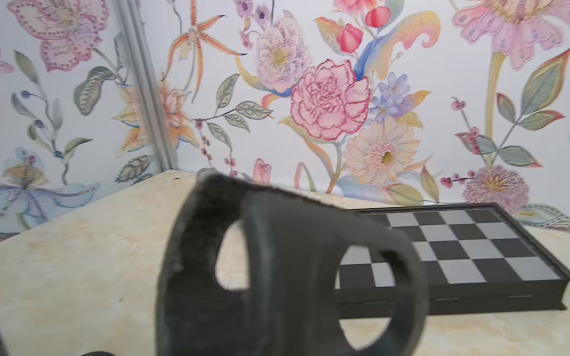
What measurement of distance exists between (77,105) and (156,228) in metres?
0.307

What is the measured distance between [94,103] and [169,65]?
0.522ft

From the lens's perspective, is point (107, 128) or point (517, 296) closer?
point (517, 296)

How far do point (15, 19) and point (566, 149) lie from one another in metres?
0.866

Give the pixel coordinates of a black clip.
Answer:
(290,300)

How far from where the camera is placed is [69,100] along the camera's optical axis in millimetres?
657

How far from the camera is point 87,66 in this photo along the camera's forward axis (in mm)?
677

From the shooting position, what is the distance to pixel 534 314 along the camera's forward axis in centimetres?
28.4

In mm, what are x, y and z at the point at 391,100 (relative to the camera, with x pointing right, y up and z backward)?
(175, 116, -504)

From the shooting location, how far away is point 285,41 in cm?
57.2

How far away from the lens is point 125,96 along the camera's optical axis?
0.738 meters

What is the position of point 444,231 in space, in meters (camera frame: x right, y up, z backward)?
(0.198, -0.061, -0.365)

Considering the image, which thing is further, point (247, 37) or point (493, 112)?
point (247, 37)

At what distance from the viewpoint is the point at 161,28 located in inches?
27.67

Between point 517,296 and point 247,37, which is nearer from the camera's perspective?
point 517,296

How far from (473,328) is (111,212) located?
0.584m

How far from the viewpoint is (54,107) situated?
0.639m

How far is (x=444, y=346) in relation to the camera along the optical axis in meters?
0.268
